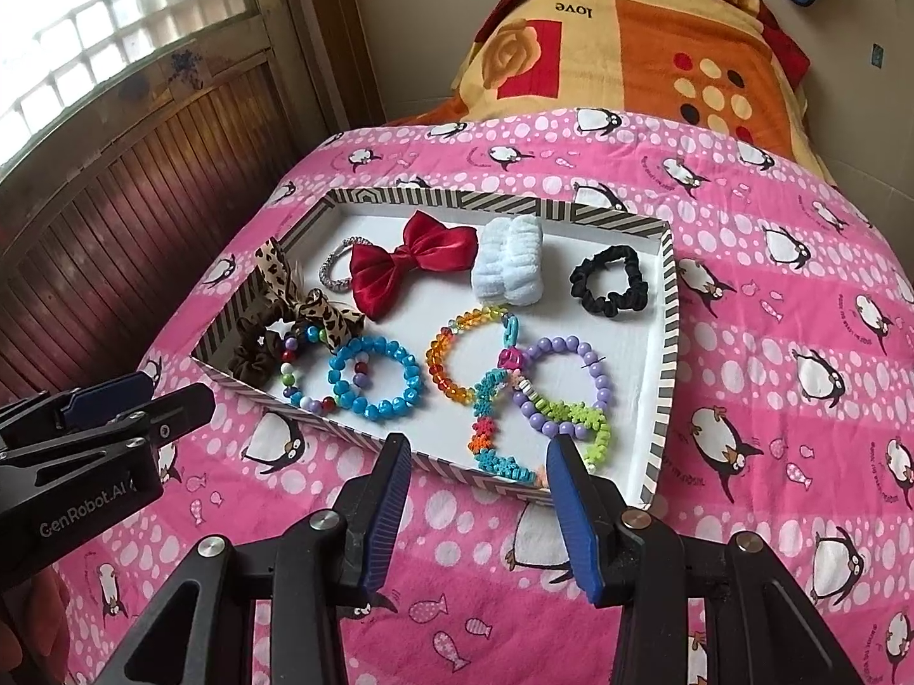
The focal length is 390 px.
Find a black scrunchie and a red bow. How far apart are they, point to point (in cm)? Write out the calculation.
Black scrunchie: pixel (635, 298), depth ~ 25.4 cm
Red bow: pixel (431, 246), depth ~ 30.7 cm
Gap in the image plane ~ 15.4 cm
Depth gap = 30.7 - 25.4 = 5.3 cm
Straight-line distance = sqrt(gap in the image plane**2 + depth gap**2) = sqrt(15.4**2 + 5.3**2) = 16.3 cm
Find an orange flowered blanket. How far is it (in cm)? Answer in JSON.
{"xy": [678, 43], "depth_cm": 36.5}
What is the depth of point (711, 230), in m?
0.302
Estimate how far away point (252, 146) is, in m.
0.521
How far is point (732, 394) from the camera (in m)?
0.218
